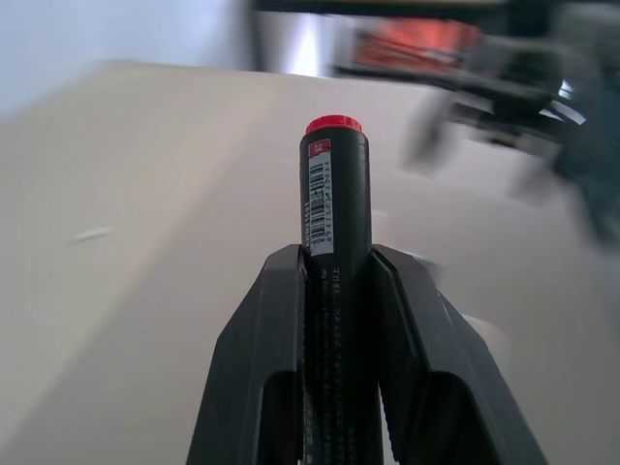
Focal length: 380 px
- larger camera distance the spot at column 200, row 202 or the red marker at column 333, row 195: the spot at column 200, row 202
- foreground pick, the spot at column 418, row 265 vs the spot at column 366, row 166: the spot at column 418, row 265
- farther from camera (the spot at column 387, row 294 vs the spot at column 319, row 142): the spot at column 319, row 142
- lens-to-spot at column 350, row 171 distance: 9.4 centimetres
- the spot at column 350, row 194 camera depth: 9.2 centimetres
- the red marker at column 333, row 195 to the spot at column 200, row 202 dist: 34.9 centimetres
